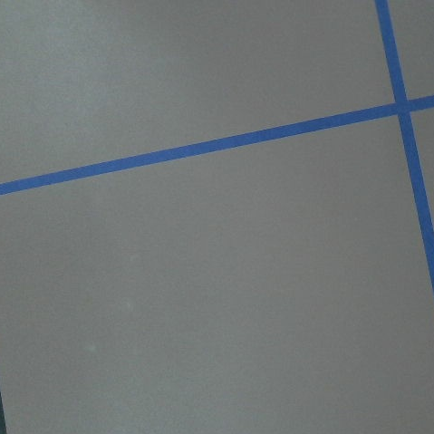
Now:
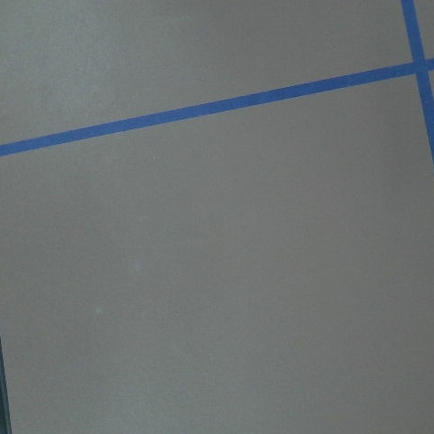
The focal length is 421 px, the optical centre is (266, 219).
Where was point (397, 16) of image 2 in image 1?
[378, 58]
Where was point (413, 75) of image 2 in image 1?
[395, 116]
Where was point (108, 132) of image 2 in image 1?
[98, 173]
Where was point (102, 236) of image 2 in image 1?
[94, 276]
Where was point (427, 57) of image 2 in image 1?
[408, 98]
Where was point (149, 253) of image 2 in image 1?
[140, 291]
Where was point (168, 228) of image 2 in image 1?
[159, 267]
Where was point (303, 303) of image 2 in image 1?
[292, 339]
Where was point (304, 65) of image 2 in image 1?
[289, 107]
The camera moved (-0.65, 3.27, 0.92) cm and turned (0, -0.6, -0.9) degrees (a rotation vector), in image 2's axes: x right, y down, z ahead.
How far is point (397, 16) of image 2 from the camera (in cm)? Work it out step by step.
Same point in image 1: (378, 58)
Lens distortion: small
Without the rotation = (378, 58) rotated by (0, 0.6, 0.9) degrees = (385, 59)
Disparity in y = 59 - 16 = 43 px
Pixels from centre = 59 - 219 = -160 px
Depth = (focal length * move down - pixels from centre * move ahead) / disparity = (421 * 3.27 - (-160) * 0.92) / 43 = (1376.67 - (-147.2)) / 43 = 1523.87 / 43 = 35.4 cm
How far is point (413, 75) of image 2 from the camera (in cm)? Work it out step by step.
Same point in image 1: (395, 116)
Lens distortion: small
Without the rotation = (395, 116) rotated by (0, 0.6, 0.9) degrees = (401, 118)
Disparity in y = 118 - 75 = 43 px
Pixels from centre = 118 - 219 = -101 px
Depth = (focal length * move down - pixels from centre * move ahead) / disparity = (421 * 3.27 - (-101) * 0.92) / 43 = (1376.67 - (-92.92)) / 43 = 1469.59 / 43 = 34.2 cm
